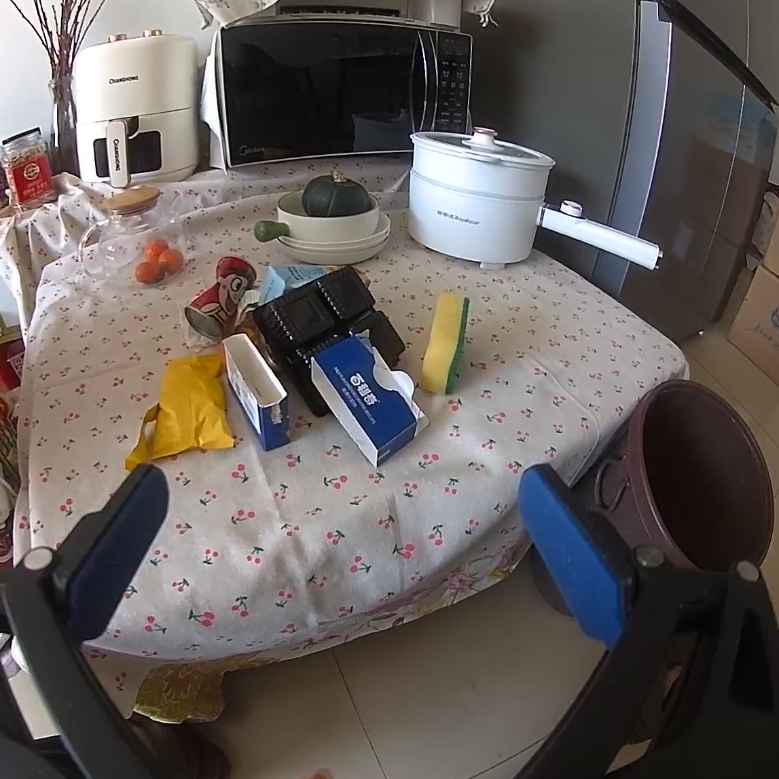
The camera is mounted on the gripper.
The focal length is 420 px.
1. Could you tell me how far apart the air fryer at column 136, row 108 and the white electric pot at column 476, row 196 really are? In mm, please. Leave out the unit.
563
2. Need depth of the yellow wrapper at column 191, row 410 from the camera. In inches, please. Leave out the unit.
13.3
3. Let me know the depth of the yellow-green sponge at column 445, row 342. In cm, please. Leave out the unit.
34.4
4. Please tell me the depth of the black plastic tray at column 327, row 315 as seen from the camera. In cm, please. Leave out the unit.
36.8
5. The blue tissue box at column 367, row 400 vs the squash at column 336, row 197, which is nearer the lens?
blue tissue box
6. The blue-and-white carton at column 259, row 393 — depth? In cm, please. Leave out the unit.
30.9
